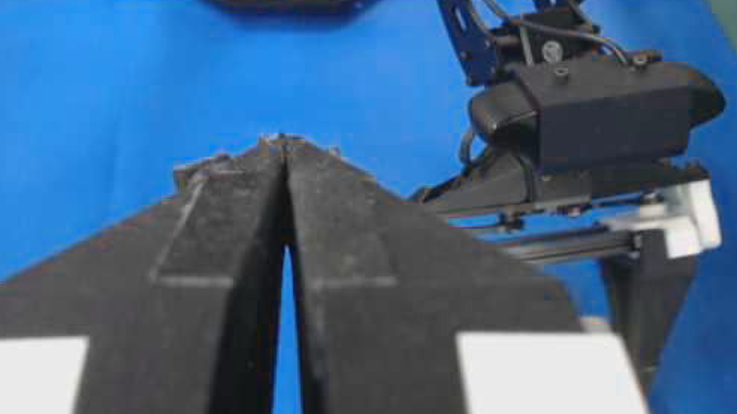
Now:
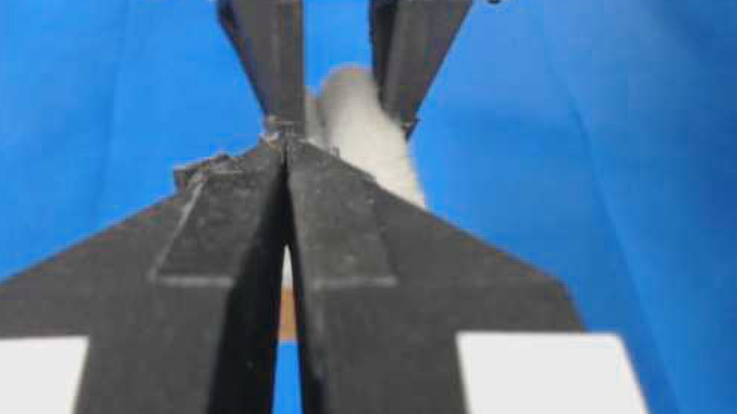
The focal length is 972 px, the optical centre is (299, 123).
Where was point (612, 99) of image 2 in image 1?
hidden
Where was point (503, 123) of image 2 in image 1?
hidden
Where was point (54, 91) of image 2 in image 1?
[58, 139]
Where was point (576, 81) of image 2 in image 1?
hidden
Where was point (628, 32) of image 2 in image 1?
hidden
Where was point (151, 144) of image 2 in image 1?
[152, 190]
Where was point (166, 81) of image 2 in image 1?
[167, 129]
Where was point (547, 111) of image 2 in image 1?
hidden
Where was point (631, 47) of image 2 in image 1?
hidden
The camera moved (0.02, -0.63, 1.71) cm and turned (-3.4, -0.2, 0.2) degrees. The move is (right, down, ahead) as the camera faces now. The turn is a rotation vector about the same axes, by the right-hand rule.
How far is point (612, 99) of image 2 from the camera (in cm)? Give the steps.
Match in image 1: hidden, so can't triangulate
Depth by eye ≈ 61.7 cm
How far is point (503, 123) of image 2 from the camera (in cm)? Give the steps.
Match in image 1: hidden, so can't triangulate
Depth by eye ≈ 59.7 cm
